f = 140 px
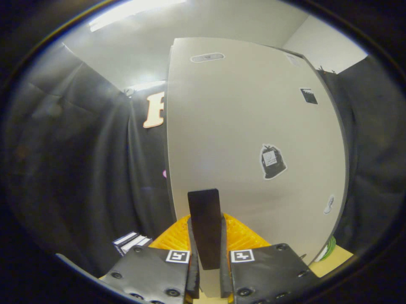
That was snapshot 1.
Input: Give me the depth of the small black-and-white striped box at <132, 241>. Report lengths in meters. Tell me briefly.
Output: The camera is 0.363 m from the small black-and-white striped box at <132, 241>.
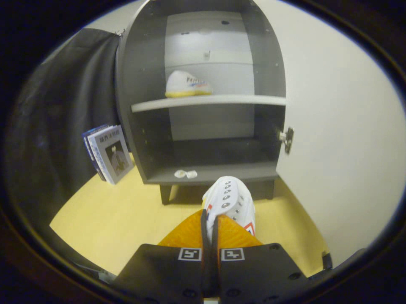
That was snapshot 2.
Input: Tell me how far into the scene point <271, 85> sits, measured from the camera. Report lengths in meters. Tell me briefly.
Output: Somewhere near 0.306 m.
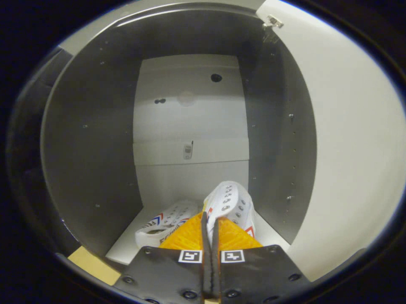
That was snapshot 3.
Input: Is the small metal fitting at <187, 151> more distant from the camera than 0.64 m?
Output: Nope
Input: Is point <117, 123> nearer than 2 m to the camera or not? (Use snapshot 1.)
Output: Yep
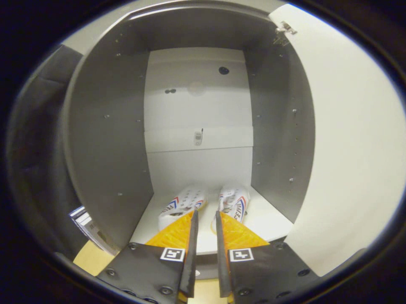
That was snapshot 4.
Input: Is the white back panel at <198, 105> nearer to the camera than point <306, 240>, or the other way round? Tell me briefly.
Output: Point <306, 240> is closest.
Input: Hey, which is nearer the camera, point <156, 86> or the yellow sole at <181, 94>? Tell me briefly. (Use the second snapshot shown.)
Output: The yellow sole at <181, 94>, by the look of it.
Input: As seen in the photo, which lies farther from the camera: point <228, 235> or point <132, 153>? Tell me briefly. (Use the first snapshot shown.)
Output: Probably point <132, 153>.
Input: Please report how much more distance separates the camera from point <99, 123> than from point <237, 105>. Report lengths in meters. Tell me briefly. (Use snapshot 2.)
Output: It's 0.170 m farther away.
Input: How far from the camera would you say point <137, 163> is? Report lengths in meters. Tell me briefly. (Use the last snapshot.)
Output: It's 0.317 m away.
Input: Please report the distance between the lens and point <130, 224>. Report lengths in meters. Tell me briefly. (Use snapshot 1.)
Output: 0.659 m or so.
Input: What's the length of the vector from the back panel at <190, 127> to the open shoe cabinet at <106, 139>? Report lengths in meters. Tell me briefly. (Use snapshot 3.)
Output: approx 0.222 m
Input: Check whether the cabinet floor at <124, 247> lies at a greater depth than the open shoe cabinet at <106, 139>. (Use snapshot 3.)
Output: Nope
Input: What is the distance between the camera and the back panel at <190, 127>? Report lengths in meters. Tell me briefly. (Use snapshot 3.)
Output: 0.376 m or so.
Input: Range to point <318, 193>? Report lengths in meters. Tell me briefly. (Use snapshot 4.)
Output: Roughly 0.151 m from the viewpoint.
